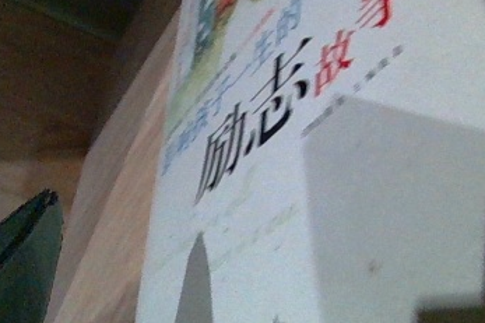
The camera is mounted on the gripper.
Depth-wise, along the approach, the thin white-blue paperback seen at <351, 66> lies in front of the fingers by 1.8 cm.
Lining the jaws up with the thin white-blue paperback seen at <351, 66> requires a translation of 1.3 cm right and 2.0 cm up.
